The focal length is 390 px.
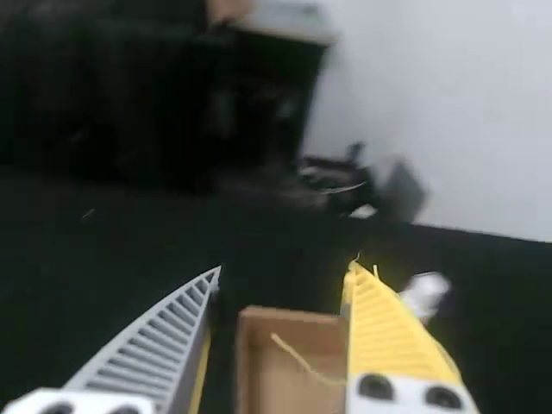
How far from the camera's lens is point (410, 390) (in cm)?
7.5

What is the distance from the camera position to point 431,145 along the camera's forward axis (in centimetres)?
134.6

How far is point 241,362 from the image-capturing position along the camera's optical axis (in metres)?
0.318

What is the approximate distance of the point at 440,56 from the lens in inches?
50.29

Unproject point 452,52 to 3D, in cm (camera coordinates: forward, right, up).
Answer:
(123.5, 58.3, 47.0)

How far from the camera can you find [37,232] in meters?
0.419

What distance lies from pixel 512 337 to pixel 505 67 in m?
0.918

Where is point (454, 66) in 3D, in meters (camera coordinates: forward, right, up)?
(1.233, 0.588, 0.424)

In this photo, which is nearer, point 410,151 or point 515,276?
point 515,276

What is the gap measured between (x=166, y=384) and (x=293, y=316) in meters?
0.280

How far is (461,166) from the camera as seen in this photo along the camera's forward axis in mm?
1247

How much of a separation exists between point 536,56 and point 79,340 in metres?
1.207

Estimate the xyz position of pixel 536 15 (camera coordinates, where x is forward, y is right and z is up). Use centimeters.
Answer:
(101.0, 70.1, 48.6)

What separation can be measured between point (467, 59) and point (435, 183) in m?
0.402

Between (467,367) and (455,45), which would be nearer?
(467,367)

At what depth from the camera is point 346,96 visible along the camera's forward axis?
1.697 metres

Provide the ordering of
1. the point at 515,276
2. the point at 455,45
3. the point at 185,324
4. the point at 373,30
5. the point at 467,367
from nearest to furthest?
the point at 185,324 → the point at 467,367 → the point at 515,276 → the point at 455,45 → the point at 373,30

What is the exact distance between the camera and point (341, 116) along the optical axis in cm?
174.6

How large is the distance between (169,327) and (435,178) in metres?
1.394

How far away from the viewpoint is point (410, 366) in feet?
0.268

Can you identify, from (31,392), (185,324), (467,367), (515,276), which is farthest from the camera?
(515,276)

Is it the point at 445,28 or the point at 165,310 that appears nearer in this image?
the point at 165,310

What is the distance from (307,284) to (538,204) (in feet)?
2.987
